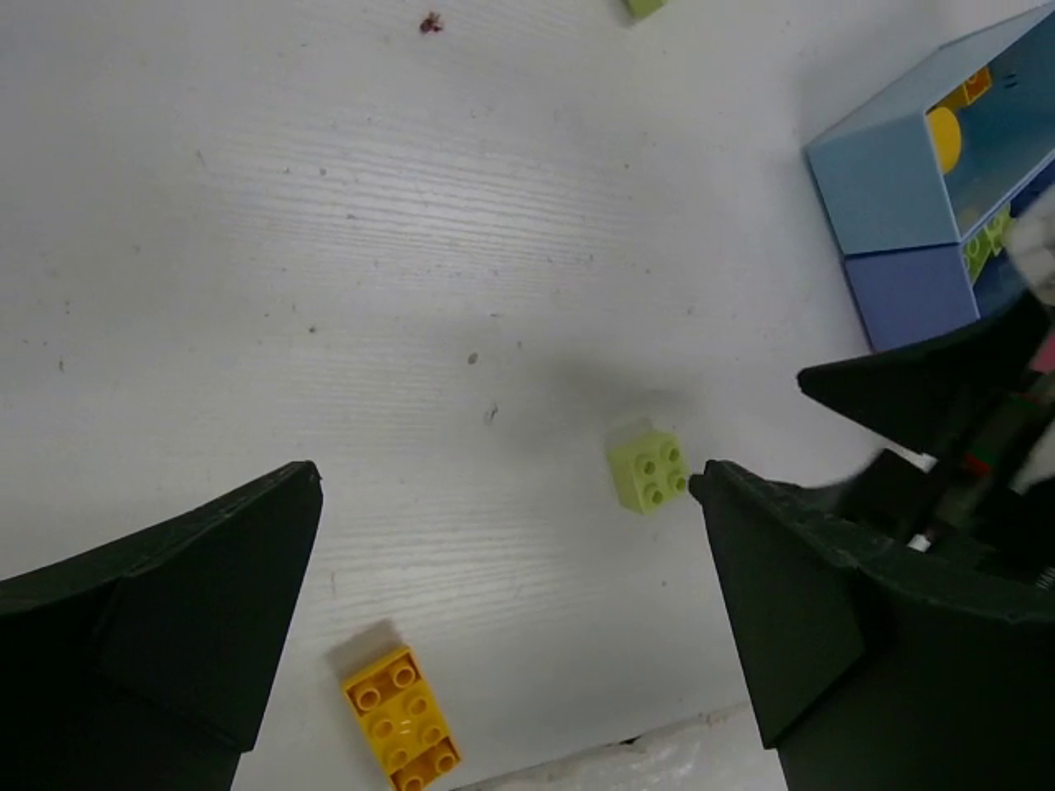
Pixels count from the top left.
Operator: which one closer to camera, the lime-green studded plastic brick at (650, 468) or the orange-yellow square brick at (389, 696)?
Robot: The orange-yellow square brick.
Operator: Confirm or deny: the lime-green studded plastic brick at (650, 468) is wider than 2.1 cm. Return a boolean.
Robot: True
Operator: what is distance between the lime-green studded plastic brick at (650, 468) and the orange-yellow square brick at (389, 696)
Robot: 16.0 cm.
